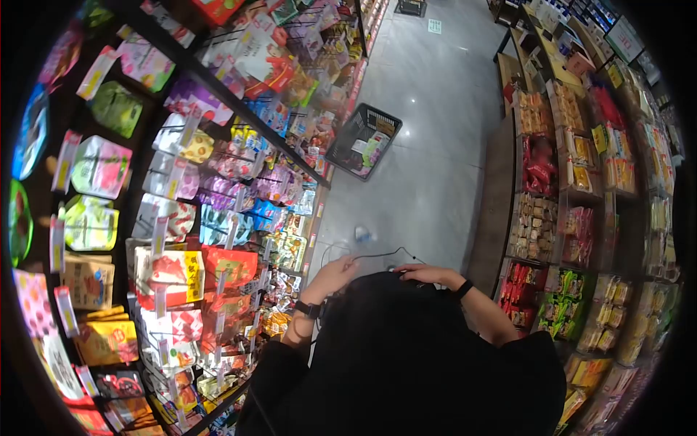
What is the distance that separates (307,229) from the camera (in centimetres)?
141.3

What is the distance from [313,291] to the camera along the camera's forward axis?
0.49 m

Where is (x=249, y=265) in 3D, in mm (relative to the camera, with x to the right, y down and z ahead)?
(-436, 212, 880)

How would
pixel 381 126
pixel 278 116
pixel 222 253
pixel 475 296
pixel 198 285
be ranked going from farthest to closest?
pixel 381 126 > pixel 278 116 > pixel 222 253 > pixel 198 285 > pixel 475 296

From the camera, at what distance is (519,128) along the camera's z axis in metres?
0.84

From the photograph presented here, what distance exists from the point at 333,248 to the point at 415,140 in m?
0.96

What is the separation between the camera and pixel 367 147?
4.865ft

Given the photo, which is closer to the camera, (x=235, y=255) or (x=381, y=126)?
(x=235, y=255)

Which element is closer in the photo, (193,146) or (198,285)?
(193,146)

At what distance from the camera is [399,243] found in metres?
1.52

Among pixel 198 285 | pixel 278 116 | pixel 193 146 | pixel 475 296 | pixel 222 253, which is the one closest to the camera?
pixel 475 296

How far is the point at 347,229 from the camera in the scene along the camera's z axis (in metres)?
1.55

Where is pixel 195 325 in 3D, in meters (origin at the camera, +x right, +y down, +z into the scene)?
(-0.538, 0.380, 0.566)

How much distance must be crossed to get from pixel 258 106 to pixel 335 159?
0.81m

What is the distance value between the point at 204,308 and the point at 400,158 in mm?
1445

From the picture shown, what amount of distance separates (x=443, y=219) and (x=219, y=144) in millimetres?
1445

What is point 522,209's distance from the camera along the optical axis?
78.4 cm

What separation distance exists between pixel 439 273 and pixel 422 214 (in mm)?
1056

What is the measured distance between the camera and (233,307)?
79.3 centimetres

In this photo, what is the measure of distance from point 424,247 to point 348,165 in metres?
0.80

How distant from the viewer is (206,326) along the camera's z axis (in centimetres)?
71.5

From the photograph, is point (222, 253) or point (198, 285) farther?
point (222, 253)

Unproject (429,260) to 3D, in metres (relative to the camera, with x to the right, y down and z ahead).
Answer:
(0.562, 0.319, 1.504)
